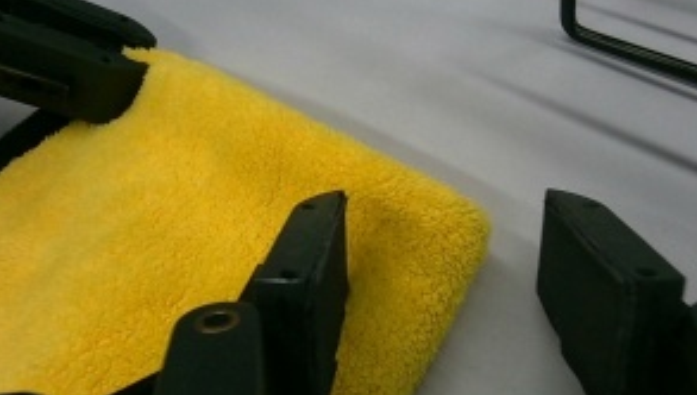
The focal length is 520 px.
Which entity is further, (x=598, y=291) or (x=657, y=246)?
(x=657, y=246)

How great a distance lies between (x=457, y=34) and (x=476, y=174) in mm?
54

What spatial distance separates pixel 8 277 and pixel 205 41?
0.343 ft

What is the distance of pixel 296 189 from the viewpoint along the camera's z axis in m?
0.110

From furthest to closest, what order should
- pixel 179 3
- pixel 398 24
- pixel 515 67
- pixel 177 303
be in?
1. pixel 179 3
2. pixel 398 24
3. pixel 515 67
4. pixel 177 303

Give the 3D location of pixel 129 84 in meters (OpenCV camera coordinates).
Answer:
(-0.065, -0.034, 0.162)

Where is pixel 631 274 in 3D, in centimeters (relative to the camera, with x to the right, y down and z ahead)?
(3.7, 1.0, 6.4)

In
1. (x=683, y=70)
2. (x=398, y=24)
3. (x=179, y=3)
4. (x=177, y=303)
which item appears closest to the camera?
(x=177, y=303)

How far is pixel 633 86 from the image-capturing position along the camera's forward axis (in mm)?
132

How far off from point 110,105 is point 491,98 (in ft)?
0.374

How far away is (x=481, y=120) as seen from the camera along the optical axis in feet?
0.465

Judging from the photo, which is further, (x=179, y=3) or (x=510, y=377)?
(x=179, y=3)

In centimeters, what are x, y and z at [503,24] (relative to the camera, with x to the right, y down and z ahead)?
(4.9, -5.4, 15.8)

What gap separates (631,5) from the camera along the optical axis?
5.76 inches

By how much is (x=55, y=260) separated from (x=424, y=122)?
0.098 m

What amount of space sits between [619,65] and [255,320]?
12.4 cm

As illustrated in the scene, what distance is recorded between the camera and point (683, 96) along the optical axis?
0.413 feet

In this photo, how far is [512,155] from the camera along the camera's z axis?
133mm

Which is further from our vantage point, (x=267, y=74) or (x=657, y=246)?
(x=267, y=74)

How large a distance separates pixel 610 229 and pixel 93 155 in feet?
0.468

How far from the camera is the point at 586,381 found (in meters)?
0.077

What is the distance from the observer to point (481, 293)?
0.117m

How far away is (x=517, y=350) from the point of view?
108 millimetres
